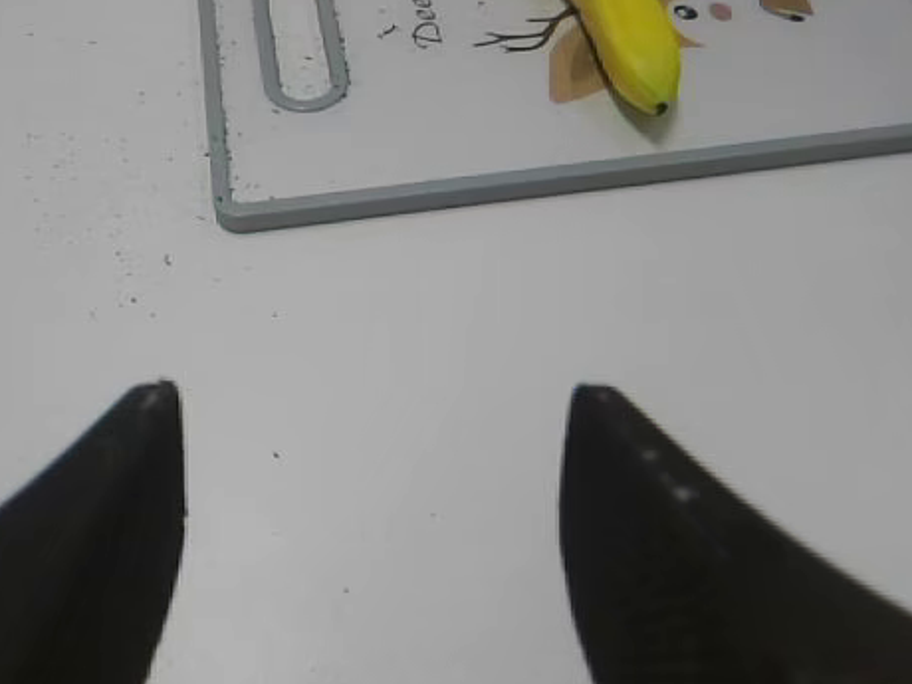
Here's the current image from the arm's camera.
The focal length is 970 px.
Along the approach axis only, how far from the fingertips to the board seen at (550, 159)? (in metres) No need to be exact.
0.30m.

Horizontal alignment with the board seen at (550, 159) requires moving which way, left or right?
Right.

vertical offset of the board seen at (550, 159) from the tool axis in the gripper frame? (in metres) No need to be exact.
Down by 0.06m.

